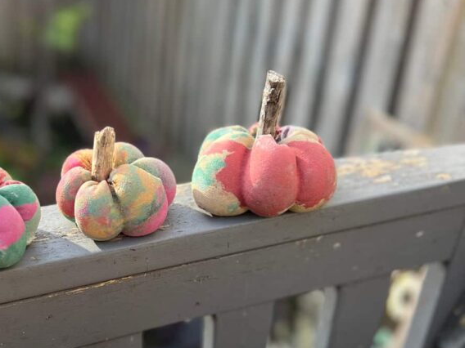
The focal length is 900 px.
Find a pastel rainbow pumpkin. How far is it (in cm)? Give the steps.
Pixel: (264, 165)
Endpoints: (191, 178), (331, 155)
Span in the image = sqrt((331 - 191)^2 + (178 - 155)^2) = 142 px
Physical span: about 7.5 cm
Depth = focal length * physical span / span in the image = 900 * 7.5 / 142 = 47.5 cm
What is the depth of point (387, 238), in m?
0.547
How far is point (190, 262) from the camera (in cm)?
49.3
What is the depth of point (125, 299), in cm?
49.1
